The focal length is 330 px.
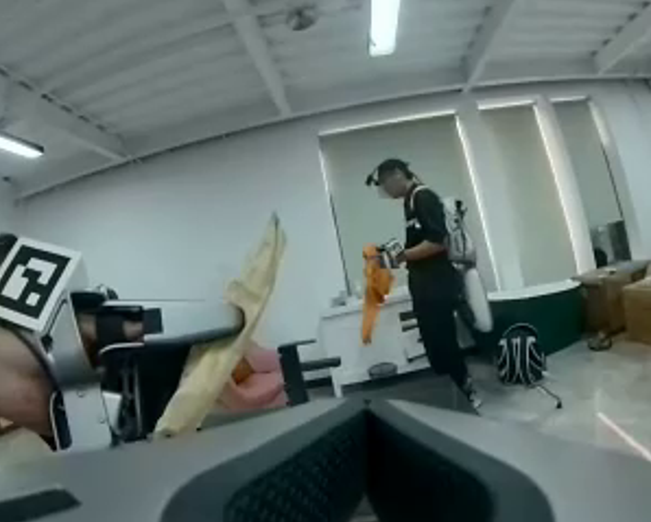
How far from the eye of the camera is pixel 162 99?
278.7 centimetres

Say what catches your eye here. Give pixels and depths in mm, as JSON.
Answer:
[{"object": "packet", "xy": [250, 293], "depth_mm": 270}]

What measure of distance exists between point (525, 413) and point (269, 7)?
9.928 ft

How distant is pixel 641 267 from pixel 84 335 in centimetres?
364.8

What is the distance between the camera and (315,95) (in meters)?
3.12

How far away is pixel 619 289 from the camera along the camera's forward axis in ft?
7.31

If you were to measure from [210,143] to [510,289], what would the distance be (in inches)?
142.90

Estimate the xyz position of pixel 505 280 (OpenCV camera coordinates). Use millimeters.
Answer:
(1860, 230, 3090)

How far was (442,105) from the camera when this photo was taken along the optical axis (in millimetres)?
3259

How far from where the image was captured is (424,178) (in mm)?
3333

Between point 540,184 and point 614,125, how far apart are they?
1.38 m

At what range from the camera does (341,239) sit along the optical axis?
3.42 metres

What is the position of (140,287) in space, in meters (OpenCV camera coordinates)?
(-2.085, 0.317, 3.515)

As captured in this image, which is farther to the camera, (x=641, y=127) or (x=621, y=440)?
(x=641, y=127)

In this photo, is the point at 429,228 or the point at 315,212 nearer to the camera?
the point at 429,228

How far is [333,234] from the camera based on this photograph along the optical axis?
3.39m

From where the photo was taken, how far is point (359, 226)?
340.6cm

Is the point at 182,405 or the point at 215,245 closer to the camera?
the point at 182,405
